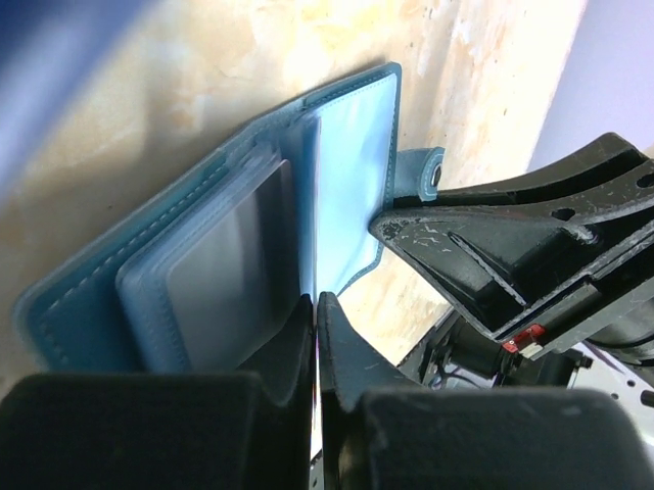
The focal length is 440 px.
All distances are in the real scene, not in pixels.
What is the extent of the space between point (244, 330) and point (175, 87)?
0.07m

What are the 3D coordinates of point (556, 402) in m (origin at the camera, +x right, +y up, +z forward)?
(0.017, -0.012, 0.033)

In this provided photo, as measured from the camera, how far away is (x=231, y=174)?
109 mm

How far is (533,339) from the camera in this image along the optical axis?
0.21 m

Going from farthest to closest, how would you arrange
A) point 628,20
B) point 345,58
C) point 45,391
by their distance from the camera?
point 628,20
point 345,58
point 45,391

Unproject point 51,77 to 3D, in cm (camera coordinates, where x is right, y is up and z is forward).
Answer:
(-4.8, 2.9, 7.5)

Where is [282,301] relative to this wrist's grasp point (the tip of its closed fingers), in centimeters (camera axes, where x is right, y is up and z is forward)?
(-1.2, 0.1, -0.3)

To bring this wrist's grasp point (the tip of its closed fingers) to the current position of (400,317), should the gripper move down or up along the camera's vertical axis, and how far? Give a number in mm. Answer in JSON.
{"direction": "down", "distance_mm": 38}

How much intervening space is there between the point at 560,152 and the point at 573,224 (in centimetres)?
62.2

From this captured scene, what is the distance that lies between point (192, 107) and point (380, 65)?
3.77 inches

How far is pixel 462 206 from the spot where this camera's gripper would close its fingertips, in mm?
98

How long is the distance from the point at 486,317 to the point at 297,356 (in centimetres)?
15.0

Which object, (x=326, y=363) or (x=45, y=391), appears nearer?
(x=45, y=391)

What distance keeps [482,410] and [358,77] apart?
14.4 centimetres

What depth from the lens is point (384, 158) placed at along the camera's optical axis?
0.19m

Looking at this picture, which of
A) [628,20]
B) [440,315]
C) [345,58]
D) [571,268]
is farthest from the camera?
[628,20]

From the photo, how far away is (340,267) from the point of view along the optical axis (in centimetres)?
19.3

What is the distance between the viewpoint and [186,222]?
0.307 ft

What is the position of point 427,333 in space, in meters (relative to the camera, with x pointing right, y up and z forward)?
(0.107, -0.094, 0.471)

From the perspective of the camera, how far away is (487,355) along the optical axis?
0.52 metres

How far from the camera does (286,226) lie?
0.14 meters

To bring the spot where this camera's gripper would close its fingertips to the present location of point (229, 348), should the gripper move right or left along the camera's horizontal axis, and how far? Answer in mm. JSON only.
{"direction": "left", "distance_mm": 25}

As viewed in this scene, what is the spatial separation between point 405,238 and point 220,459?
0.18m

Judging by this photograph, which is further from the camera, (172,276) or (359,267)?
(359,267)

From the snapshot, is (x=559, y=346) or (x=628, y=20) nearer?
(x=559, y=346)

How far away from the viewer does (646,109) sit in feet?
2.12

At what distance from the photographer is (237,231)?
0.11 m
